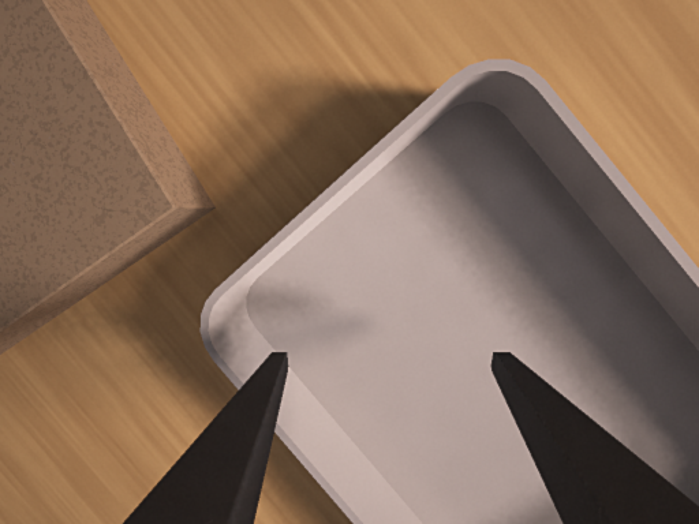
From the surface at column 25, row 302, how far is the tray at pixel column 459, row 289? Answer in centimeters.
15.9 centimeters.
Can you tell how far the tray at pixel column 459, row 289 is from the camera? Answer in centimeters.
13.8 centimeters.
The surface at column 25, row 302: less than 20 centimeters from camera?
Yes.
